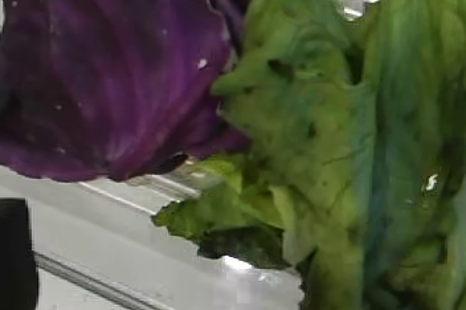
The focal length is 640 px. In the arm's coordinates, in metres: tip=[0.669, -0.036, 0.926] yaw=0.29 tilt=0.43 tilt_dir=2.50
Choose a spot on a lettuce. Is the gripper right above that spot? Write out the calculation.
Lettuce: pixel (391, 133)
Going straight down, the gripper lands at: (313, 188)
Offset right in the image ≈ 0.019 m
Offset up in the image ≈ 0.015 m
Image right, in the arm's axes = (cos(yaw), sin(yaw)) = (cos(0.29), sin(0.29)) = (0.958, 0.286)
Image up, in the arm's axes = (-sin(yaw), cos(yaw)) = (-0.286, 0.958)
Move = offset right · image right + offset up · image up = 0.019 · (0.958, 0.286) + 0.015 · (-0.286, 0.958) = (0.014, 0.020) m
New position = tip + move = (0.669, -0.036) + (0.014, 0.020) = (0.683, -0.016) m
Distance to move = √(0.014² + 0.020²) = 0.024 m
Lined up (within 0.02 m)? 0.024 ≥ 0.02, so no
